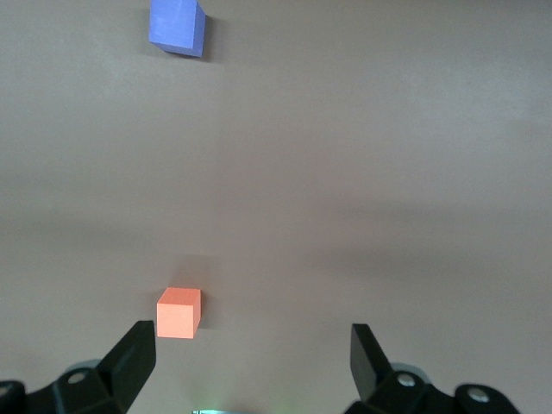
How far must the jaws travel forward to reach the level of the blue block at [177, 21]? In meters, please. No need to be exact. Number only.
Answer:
0.31
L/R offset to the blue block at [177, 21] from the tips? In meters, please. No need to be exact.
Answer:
left: 0.12
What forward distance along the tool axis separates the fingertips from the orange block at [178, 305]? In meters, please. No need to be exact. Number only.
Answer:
0.37
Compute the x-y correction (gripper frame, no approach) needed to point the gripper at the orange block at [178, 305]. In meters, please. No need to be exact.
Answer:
left: 0.15; down: 0.14
